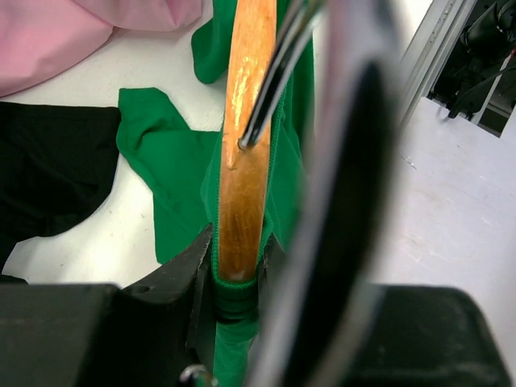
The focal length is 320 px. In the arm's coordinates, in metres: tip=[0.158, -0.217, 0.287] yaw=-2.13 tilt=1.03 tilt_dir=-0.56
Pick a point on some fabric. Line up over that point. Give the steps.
Fabric: at (149, 15)
Going straight down, the gripper lands at: (240, 232)
Offset right in the image ≈ -0.129 m
Offset up in the image ≈ 0.283 m
Image right, in the arm's axes = (cos(yaw), sin(yaw)) = (cos(-2.13), sin(-2.13)) = (-0.531, -0.848)
Image up, in the arm's axes = (-sin(yaw), cos(yaw)) = (0.848, -0.531)
Move = offset right * image right + offset up * image up = -0.129 * (-0.531, -0.848) + 0.283 * (0.848, -0.531) = (0.308, -0.041) m
New position = tip + move = (0.158, -0.217) + (0.308, -0.041) = (0.466, -0.258) m
Distance to move = sqrt(0.308^2 + (-0.041)^2) = 0.311 m
Lined up to begin with (within 0.02 m)? 0.311 >= 0.02, so no
